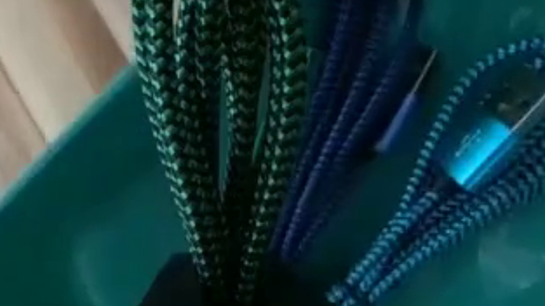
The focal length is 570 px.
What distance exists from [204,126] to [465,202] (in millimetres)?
97

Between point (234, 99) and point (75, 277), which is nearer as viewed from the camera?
point (234, 99)

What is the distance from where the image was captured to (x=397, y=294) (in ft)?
0.564

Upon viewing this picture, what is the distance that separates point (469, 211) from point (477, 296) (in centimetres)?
2.8

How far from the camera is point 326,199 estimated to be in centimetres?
16.1

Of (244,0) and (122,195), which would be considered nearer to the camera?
(244,0)

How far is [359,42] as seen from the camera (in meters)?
0.156

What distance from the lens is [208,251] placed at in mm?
87

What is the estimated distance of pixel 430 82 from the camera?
16.1cm

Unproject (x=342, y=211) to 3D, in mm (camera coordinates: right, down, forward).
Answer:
(19, 17, 167)

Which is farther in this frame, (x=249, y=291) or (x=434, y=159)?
(x=434, y=159)

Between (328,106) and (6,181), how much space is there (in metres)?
0.137

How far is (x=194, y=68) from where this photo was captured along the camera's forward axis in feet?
0.272

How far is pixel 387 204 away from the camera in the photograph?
16.6cm

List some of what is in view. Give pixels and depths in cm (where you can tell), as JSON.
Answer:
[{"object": "blue-teal cable", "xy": [490, 166]}, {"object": "purple cable", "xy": [350, 96]}, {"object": "green cable", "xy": [220, 96]}, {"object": "point", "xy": [228, 280], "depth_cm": 8.8}]

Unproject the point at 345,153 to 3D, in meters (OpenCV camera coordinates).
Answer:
(0.019, 0.000, 0.159)

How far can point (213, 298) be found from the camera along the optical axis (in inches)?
3.38

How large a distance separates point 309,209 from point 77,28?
10.7cm
